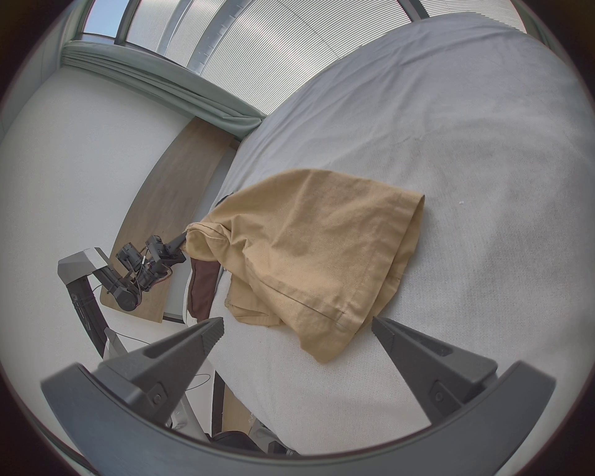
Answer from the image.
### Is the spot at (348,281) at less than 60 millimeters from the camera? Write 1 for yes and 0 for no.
0

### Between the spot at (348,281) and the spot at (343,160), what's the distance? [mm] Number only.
209

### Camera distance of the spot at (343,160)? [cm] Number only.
25.6

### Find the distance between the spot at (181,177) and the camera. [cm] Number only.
89.8

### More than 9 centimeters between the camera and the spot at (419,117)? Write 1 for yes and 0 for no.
1

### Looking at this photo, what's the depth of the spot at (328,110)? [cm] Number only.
37.6

